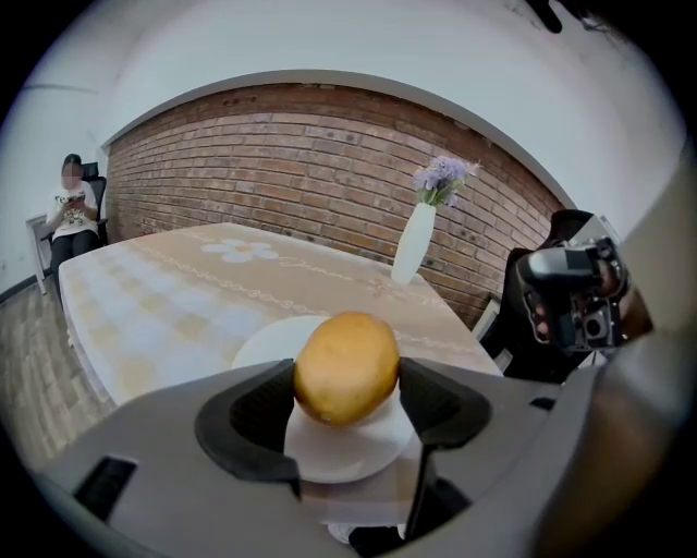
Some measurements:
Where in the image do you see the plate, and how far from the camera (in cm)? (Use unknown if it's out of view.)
261,343, 14.1 cm

